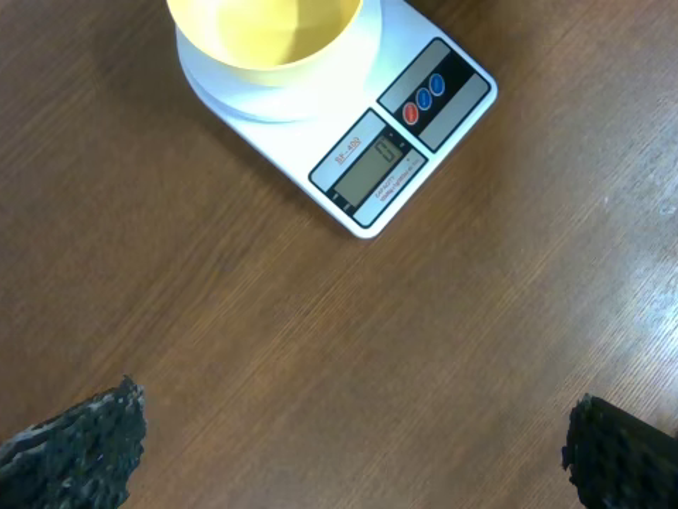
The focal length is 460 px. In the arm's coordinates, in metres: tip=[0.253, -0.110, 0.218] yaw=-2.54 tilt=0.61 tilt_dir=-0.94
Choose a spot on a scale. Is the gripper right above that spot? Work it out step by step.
Scale: pixel (358, 129)
Going straight down, the gripper lands at: (366, 353)
Error right in the image ≈ -0.008 m
Error up in the image ≈ 0.153 m
Image right, in the arm's axes = (cos(yaw), sin(yaw)) = (cos(-2.54), sin(-2.54)) = (-0.824, -0.566)
Image up, in the arm's axes = (-sin(yaw), cos(yaw)) = (0.566, -0.824)
Move = error right × image right + error up × image up = -0.008 × (-0.824, -0.566) + 0.153 × (0.566, -0.824) = (0.093, -0.122) m
New position = tip + move = (0.253, -0.110) + (0.093, -0.122) = (0.346, -0.232) m
Distance to move = √(0.093² + (-0.122)²) = 0.153 m
Lined up (within 0.02 m)? 0.153 ≥ 0.02, so no
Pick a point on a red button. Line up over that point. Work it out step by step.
Red button: pixel (411, 112)
Going straight down, the gripper lands at: (366, 353)
Error right in the image ≈ 0.030 m
Error up in the image ≈ 0.167 m
Image right, in the arm's axes = (cos(yaw), sin(yaw)) = (cos(-2.54), sin(-2.54)) = (-0.824, -0.566)
Image up, in the arm's axes = (-sin(yaw), cos(yaw)) = (0.566, -0.824)
Move = error right × image right + error up × image up = 0.030 × (-0.824, -0.566) + 0.167 × (0.566, -0.824) = (0.070, -0.155) m
New position = tip + move = (0.253, -0.110) + (0.070, -0.155) = (0.323, -0.265) m
Distance to move = √(0.070² + (-0.155)²) = 0.170 m
Already lined up (within 0.02 m)? 0.170 ≥ 0.02, so no
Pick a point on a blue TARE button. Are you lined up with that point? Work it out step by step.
Blue TARE button: pixel (437, 82)
Going straight down, the gripper lands at: (366, 353)
Error right in the image ≈ 0.048 m
Error up in the image ≈ 0.190 m
Image right, in the arm's axes = (cos(yaw), sin(yaw)) = (cos(-2.54), sin(-2.54)) = (-0.824, -0.566)
Image up, in the arm's axes = (-sin(yaw), cos(yaw)) = (0.566, -0.824)
Move = error right × image right + error up × image up = 0.048 × (-0.824, -0.566) + 0.190 × (0.566, -0.824) = (0.068, -0.184) m
New position = tip + move = (0.253, -0.110) + (0.068, -0.184) = (0.321, -0.294) m
Distance to move = √(0.068² + (-0.184)²) = 0.196 m
Lined up (within 0.02 m)? 0.196 ≥ 0.02, so no
